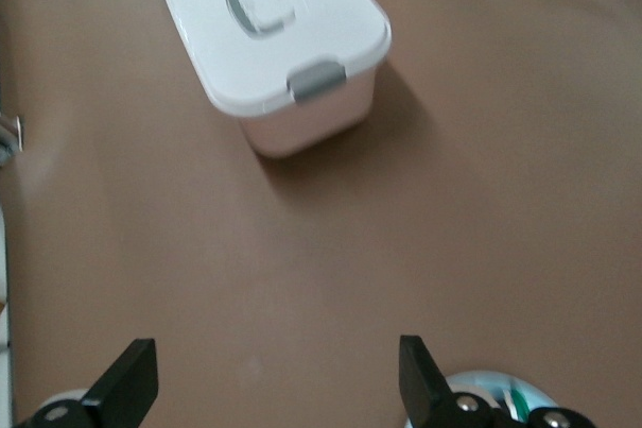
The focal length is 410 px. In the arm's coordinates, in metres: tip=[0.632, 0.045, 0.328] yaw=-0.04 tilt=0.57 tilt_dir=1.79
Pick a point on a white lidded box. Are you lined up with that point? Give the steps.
White lidded box: at (276, 31)
Spot straight below the gripper: (347, 373)
Error right in the image ~ -0.051 m
Error up in the image ~ 0.378 m
Image right, in the arm's axes = (cos(yaw), sin(yaw)) = (cos(-0.04), sin(-0.04)) = (0.999, -0.040)
Image up, in the arm's axes = (-sin(yaw), cos(yaw)) = (0.040, 0.999)
Move = error right * image right + error up * image up = -0.051 * (0.999, -0.040) + 0.378 * (0.040, 0.999) = (-0.036, 0.380) m
New position = tip + move = (0.632, 0.045) + (-0.036, 0.380) = (0.596, 0.425) m
Length of the move = sqrt((-0.036)**2 + 0.380**2) = 0.382 m
Lined up (within 0.02 m)? 0.382 >= 0.02, so no
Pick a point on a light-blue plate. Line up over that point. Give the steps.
Light-blue plate: at (489, 390)
Spot straight below the gripper: (347, 373)
Error right in the image ~ 0.146 m
Error up in the image ~ -0.020 m
Image right, in the arm's axes = (cos(yaw), sin(yaw)) = (cos(-0.04), sin(-0.04)) = (0.999, -0.040)
Image up, in the arm's axes = (-sin(yaw), cos(yaw)) = (0.040, 0.999)
Move = error right * image right + error up * image up = 0.146 * (0.999, -0.040) + (-0.020) * (0.040, 0.999) = (0.145, -0.026) m
New position = tip + move = (0.632, 0.045) + (0.145, -0.026) = (0.777, 0.019) m
Length of the move = sqrt(0.145**2 + (-0.026)**2) = 0.147 m
Already lined up (within 0.02 m)? 0.147 >= 0.02, so no
